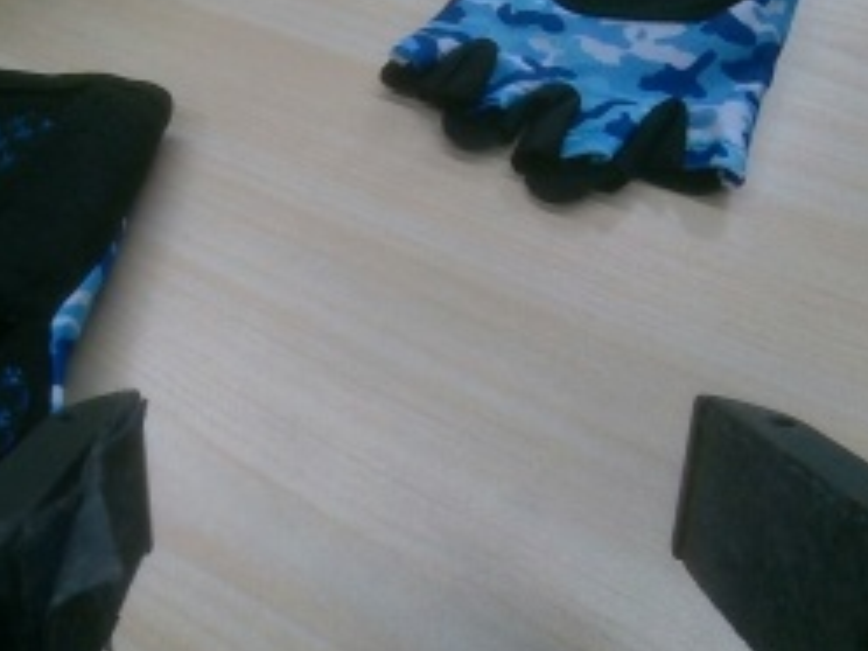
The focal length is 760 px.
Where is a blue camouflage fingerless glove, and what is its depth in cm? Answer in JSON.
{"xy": [621, 71], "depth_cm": 18.5}
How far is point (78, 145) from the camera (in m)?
0.178
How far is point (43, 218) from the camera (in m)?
0.163
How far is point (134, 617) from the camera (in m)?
0.134
